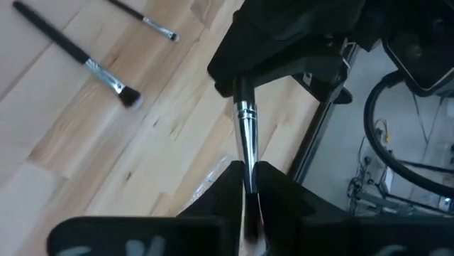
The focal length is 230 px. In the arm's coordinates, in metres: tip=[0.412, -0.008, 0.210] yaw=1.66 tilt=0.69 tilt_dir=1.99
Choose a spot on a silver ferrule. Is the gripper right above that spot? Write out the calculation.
Silver ferrule: pixel (103, 75)
Spot straight below the gripper: (124, 122)
Gap right in the image ≈ -0.021 m
Gap up in the image ≈ 0.055 m
Image right, in the arm's axes = (cos(yaw), sin(yaw)) = (cos(1.66), sin(1.66)) = (-0.089, 0.996)
Image up, in the arm's axes = (-sin(yaw), cos(yaw)) = (-0.996, -0.089)
Move = gap right × image right + gap up × image up = -0.021 × (-0.089, 0.996) + 0.055 × (-0.996, -0.089) = (-0.053, -0.026) m
Goal = tip + move = (0.412, -0.008) + (-0.053, -0.026) = (0.359, -0.034) m
Length of the move = √((-0.053)² + (-0.026)²) = 0.059 m
Lined up (within 0.02 m)? 0.059 ≥ 0.02, so no
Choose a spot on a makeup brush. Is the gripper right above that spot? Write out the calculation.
Makeup brush: pixel (130, 96)
Spot straight below the gripper: (124, 122)
Gap right in the image ≈ 0.006 m
Gap up in the image ≈ 0.032 m
Image right, in the arm's axes = (cos(yaw), sin(yaw)) = (cos(1.66), sin(1.66)) = (-0.089, 0.996)
Image up, in the arm's axes = (-sin(yaw), cos(yaw)) = (-0.996, -0.089)
Move = gap right × image right + gap up × image up = 0.006 × (-0.089, 0.996) + 0.032 × (-0.996, -0.089) = (-0.032, 0.003) m
Goal = tip + move = (0.412, -0.008) + (-0.032, 0.003) = (0.380, -0.005) m
Length of the move = √((-0.032)² + 0.003²) = 0.032 m
Lined up (within 0.02 m)? 0.032 ≥ 0.02, so no
